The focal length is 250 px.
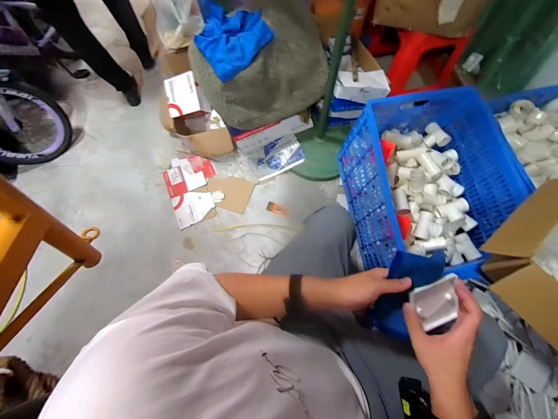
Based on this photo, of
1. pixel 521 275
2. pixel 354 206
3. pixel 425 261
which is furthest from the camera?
pixel 354 206

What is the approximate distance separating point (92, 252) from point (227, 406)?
73.9 centimetres

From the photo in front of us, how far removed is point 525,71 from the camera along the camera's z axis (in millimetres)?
1058

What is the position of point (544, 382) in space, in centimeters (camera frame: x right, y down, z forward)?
(77.6, 50.5, 71.8)

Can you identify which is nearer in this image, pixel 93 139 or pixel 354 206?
pixel 354 206

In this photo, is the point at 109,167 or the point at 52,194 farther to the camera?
the point at 109,167

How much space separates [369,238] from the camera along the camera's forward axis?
1029 millimetres

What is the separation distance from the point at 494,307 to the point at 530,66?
1.017m

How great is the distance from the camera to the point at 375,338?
486 millimetres

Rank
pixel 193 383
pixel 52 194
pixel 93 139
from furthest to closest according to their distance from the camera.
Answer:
pixel 93 139, pixel 52 194, pixel 193 383

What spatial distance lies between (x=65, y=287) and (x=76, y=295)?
89 millimetres

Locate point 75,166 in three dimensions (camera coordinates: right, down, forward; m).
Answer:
(-1.121, -0.237, 1.354)

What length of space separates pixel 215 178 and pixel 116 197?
1.982 feet

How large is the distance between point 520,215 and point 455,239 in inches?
15.25

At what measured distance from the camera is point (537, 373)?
0.726 meters

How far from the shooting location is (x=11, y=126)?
3.768 ft

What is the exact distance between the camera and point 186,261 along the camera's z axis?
44.73 inches

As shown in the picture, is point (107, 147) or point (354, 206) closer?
point (354, 206)

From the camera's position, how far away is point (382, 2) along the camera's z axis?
95.1 centimetres

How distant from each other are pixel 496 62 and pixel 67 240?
1753 mm

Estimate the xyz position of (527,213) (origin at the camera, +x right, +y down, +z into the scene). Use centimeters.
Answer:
(66.7, 1.2, 66.1)

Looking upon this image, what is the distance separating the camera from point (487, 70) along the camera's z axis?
3.734 feet

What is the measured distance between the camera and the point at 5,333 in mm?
488
